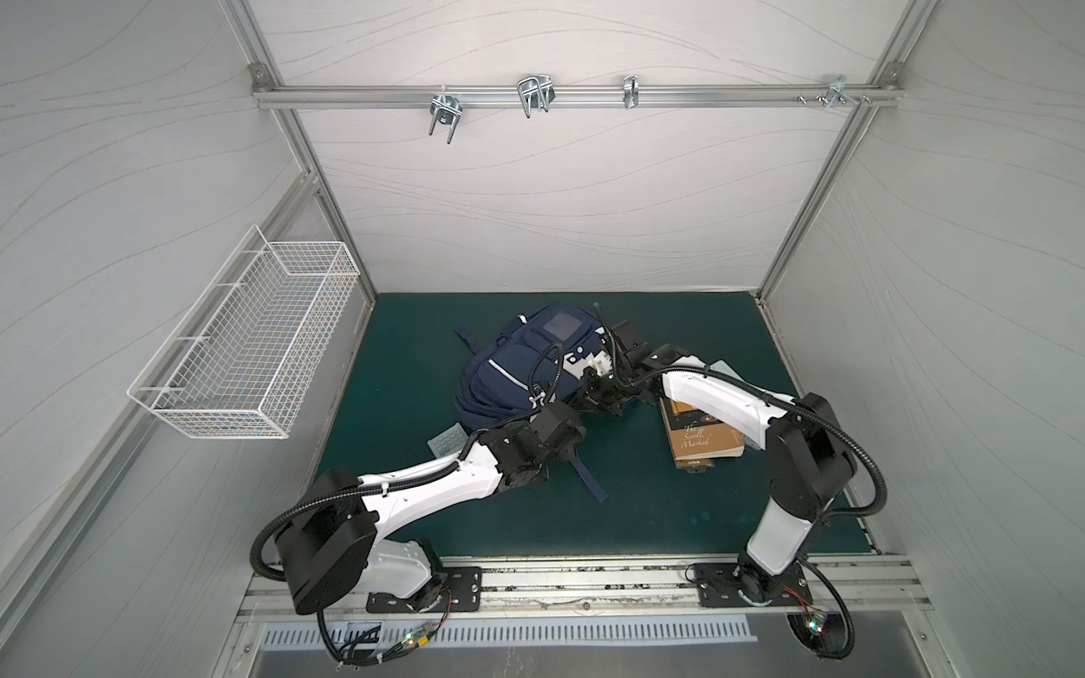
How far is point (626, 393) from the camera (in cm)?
75.0
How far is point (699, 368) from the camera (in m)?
0.621
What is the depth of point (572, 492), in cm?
88.2
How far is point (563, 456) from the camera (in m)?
0.747
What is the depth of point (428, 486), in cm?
48.8
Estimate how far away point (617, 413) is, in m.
0.805
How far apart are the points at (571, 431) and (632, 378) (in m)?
0.131
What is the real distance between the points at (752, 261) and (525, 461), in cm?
94.6
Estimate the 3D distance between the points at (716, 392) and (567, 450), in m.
0.295
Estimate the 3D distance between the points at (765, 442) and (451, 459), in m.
0.388
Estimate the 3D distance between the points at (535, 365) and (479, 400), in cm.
27.4
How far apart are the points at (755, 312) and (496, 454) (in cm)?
96.0
